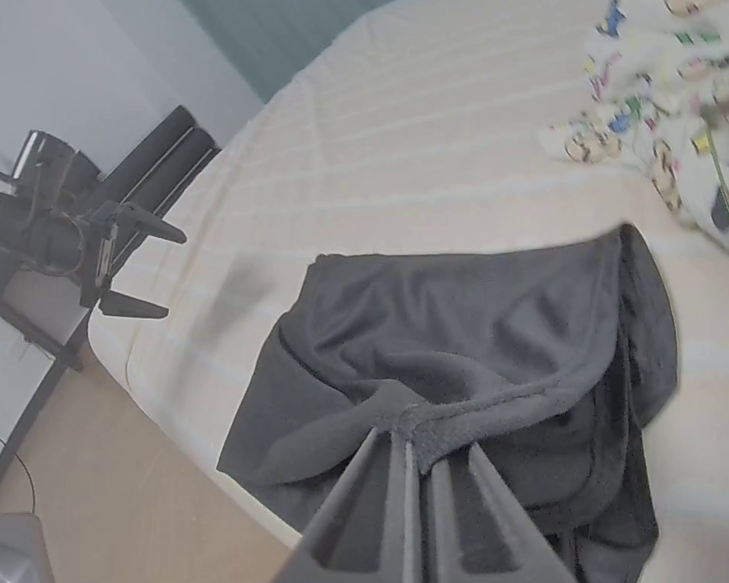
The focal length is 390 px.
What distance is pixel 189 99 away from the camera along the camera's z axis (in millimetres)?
2187

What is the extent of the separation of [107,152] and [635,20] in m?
2.540

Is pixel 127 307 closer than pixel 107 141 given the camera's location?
Yes

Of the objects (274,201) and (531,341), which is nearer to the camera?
(531,341)

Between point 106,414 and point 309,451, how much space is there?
170.5cm

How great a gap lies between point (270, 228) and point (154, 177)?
1.990m

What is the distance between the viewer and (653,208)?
0.760 ft

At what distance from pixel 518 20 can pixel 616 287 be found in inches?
22.76

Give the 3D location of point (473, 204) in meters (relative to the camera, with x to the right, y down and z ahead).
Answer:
(0.101, -0.079, 0.346)

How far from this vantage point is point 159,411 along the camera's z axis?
464mm

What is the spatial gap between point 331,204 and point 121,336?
464mm

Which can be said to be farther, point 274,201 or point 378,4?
point 378,4

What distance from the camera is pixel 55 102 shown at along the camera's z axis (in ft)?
5.690

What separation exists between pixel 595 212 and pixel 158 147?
8.062ft

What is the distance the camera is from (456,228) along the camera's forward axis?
340 millimetres

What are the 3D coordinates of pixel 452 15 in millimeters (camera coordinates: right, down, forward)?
(191, -617, 734)

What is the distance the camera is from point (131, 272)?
32.65 inches

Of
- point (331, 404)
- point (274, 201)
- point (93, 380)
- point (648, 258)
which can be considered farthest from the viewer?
point (93, 380)

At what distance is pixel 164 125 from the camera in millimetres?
2114

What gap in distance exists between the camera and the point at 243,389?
0.377 m

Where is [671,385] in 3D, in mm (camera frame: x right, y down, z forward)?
(159, 56, 172)

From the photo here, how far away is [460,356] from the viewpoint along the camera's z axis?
0.228 meters

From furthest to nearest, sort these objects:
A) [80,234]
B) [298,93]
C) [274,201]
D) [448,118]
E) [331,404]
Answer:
1. [298,93]
2. [274,201]
3. [448,118]
4. [80,234]
5. [331,404]
